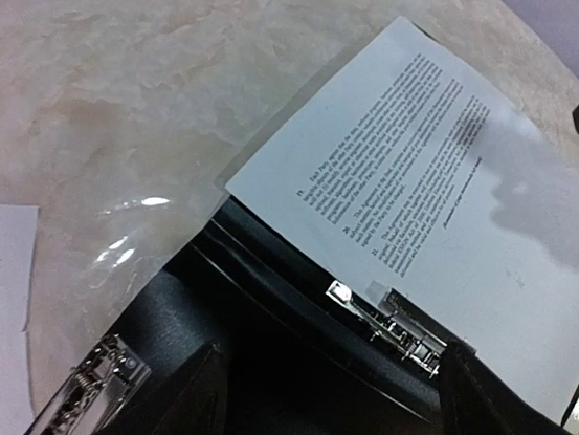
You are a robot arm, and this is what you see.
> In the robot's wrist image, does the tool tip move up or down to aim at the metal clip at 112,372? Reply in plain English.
To aim directly at the metal clip at 112,372, the end effector must shift, in its own camera frame, down.
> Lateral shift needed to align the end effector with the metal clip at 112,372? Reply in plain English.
To line the gripper up with the metal clip at 112,372, it needs to move 11.5 cm to the left.
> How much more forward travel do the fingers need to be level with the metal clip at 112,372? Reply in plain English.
The fingertips would draw level with the metal clip at 112,372 after a forward move of 2.5 cm.
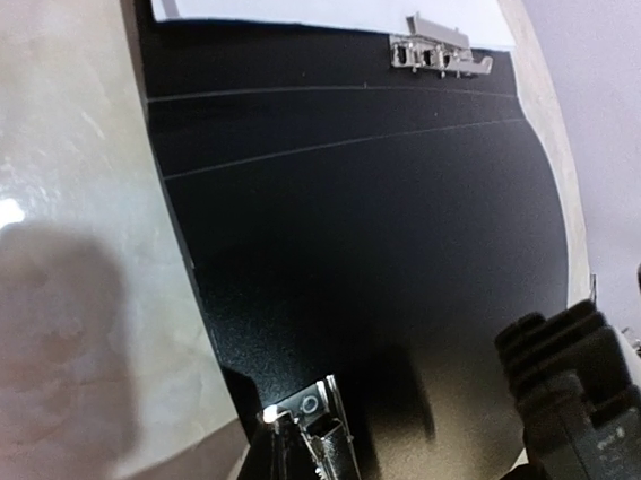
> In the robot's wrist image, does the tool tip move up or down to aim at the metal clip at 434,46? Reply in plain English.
To aim directly at the metal clip at 434,46, the end effector must shift, in its own camera frame, up.
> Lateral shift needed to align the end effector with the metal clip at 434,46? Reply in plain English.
To line the gripper up with the metal clip at 434,46, it needs to move 8.2 cm to the right.
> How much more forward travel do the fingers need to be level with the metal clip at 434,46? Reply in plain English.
The fingertips would draw level with the metal clip at 434,46 after a forward move of 13.8 cm.
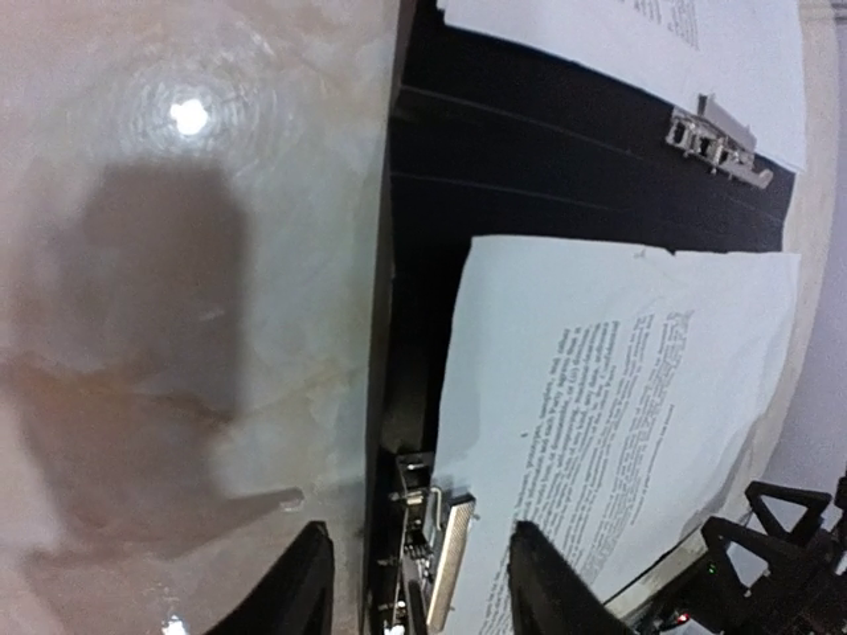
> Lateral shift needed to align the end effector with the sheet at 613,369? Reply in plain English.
To line the gripper up with the sheet at 613,369, it needs to move 6.8 cm to the right.
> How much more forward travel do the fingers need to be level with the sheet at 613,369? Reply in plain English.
The fingertips would draw level with the sheet at 613,369 after a forward move of 6.5 cm.
